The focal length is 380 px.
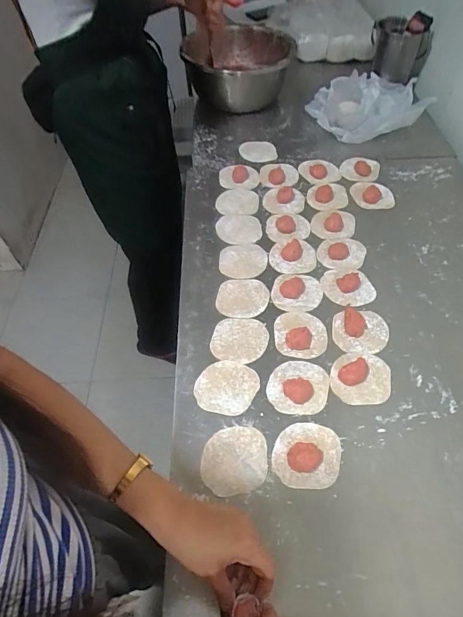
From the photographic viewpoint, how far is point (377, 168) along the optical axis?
827 millimetres

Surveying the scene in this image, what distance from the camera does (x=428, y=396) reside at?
53.1 cm

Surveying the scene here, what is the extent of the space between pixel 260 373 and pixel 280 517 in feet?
0.620

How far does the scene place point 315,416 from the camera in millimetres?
523

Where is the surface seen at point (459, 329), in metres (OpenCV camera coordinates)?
(0.358, 0.033, 0.593)

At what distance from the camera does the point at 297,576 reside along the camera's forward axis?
42.0 cm

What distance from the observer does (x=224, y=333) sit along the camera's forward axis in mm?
608

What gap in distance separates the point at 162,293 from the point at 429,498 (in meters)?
0.947

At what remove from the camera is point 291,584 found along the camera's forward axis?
415 mm

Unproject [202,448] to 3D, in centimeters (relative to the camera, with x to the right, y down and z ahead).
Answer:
(-3.8, 18.2, 50.4)

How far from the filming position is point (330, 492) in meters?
0.467

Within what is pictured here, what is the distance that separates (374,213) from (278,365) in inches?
15.43

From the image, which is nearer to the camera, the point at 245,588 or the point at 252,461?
the point at 245,588

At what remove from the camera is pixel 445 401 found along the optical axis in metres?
0.525

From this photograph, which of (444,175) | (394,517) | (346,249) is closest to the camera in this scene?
(394,517)

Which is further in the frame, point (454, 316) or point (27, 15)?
point (27, 15)

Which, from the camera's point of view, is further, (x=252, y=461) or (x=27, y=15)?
(x=27, y=15)

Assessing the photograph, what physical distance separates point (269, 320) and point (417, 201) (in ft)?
1.408

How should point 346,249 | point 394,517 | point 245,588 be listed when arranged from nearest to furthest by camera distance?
point 245,588 → point 394,517 → point 346,249

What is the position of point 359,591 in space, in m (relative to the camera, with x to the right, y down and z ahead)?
(0.138, 0.304, 0.411)

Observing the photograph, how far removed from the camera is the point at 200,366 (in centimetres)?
57.2

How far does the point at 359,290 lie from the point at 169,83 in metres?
0.971

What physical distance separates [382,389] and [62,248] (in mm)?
1636
